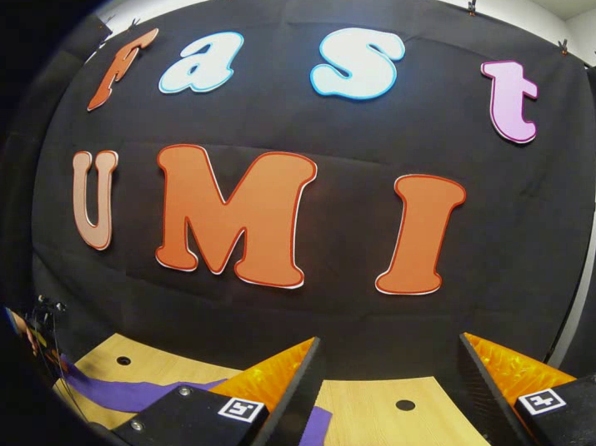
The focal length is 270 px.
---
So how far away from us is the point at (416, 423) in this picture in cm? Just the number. 44.2
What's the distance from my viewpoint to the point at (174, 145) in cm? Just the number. 52.2
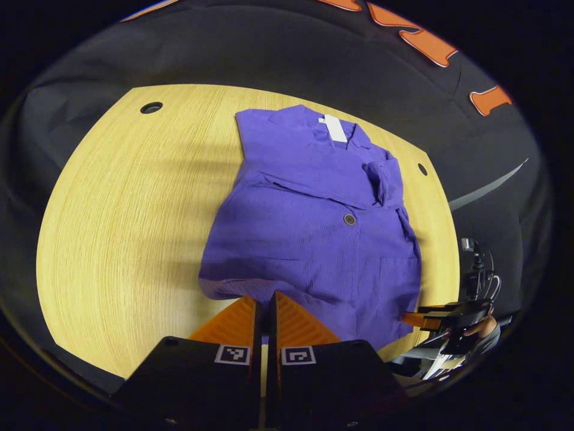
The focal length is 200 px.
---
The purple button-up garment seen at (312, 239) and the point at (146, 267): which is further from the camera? purple button-up garment seen at (312, 239)
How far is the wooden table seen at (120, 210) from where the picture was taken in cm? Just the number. 21.6
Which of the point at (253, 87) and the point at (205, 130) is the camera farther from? point at (253, 87)
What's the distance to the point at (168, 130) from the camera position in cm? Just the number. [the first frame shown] 52.4
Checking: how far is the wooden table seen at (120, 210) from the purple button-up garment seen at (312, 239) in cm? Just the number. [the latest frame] 31.2
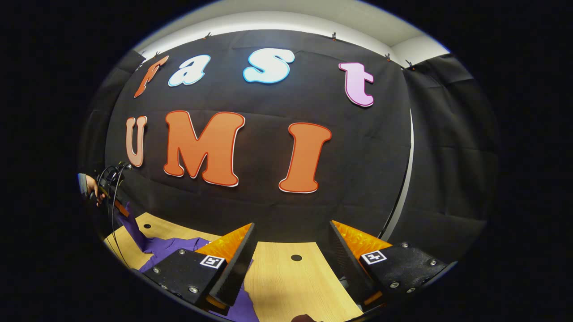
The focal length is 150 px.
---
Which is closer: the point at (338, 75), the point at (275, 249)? point at (338, 75)
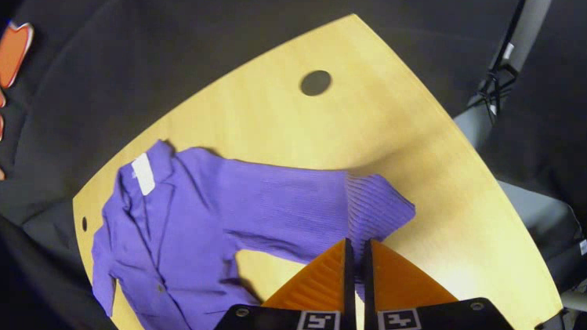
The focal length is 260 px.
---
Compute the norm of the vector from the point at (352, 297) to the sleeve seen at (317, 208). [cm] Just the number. 23.1
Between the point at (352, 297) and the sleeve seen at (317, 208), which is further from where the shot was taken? sleeve seen at (317, 208)
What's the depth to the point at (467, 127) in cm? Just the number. 92.4
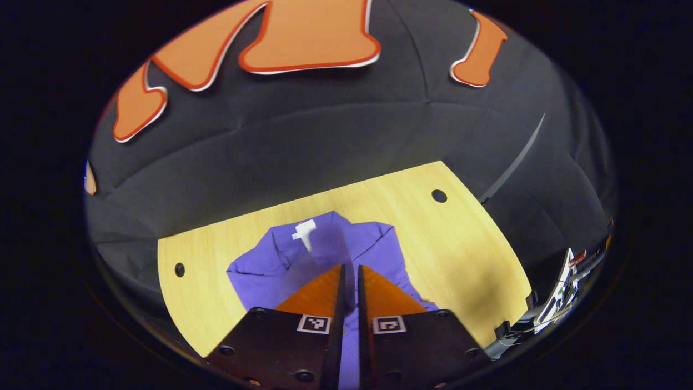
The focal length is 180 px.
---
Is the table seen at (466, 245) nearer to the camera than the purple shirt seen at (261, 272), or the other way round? purple shirt
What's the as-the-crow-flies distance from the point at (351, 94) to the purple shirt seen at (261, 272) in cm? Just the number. 44.9
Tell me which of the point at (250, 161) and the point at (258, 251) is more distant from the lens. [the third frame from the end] point at (258, 251)
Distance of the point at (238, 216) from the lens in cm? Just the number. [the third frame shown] 57.8
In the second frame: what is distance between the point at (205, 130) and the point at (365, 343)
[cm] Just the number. 42.1
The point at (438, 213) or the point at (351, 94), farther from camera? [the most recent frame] point at (438, 213)
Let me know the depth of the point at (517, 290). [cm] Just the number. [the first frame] 50.7
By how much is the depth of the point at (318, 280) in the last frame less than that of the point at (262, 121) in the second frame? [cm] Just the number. 24.8
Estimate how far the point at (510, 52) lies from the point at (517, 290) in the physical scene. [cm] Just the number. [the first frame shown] 77.8
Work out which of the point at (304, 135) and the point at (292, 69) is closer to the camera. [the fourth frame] point at (304, 135)
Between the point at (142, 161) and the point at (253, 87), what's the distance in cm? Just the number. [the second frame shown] 37.8
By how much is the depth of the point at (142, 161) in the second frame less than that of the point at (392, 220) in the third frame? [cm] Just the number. 36.7
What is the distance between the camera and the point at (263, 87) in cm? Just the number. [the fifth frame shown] 17.0
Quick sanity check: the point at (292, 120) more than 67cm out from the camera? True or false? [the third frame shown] False.
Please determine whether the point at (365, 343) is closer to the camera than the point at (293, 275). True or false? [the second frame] True.
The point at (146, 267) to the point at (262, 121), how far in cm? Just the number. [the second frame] 37.8
